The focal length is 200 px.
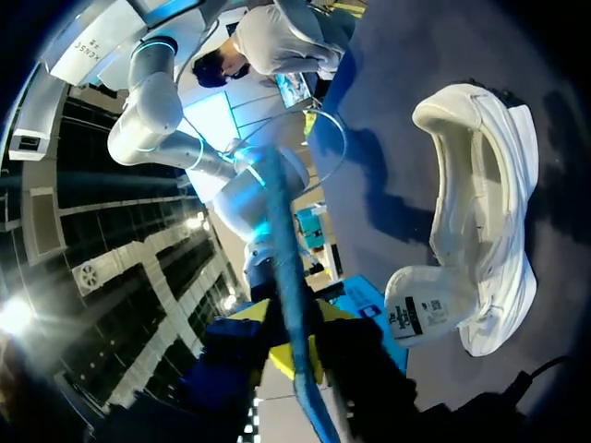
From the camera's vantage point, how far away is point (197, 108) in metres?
1.372

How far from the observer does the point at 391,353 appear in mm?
391

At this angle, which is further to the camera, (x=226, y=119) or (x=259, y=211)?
(x=226, y=119)

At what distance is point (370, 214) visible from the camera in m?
0.500

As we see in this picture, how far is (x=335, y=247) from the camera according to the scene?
1.880 meters

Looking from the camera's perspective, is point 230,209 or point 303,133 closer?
point 230,209

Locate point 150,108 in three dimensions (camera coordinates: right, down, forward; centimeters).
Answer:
(-25.7, -21.1, 23.2)

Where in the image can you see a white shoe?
[480,232]

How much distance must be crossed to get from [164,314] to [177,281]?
3.478 feet

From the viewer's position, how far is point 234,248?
2.497m

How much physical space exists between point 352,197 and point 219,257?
657.9cm

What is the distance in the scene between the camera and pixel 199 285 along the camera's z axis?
520.3 cm

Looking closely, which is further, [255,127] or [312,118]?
[255,127]

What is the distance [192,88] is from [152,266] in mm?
3912

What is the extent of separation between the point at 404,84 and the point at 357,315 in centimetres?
55.1

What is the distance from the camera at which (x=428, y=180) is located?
0.784 ft

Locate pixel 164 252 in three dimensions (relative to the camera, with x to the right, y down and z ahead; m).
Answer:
(-3.337, 0.688, 4.227)

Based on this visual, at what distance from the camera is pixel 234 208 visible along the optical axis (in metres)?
0.309
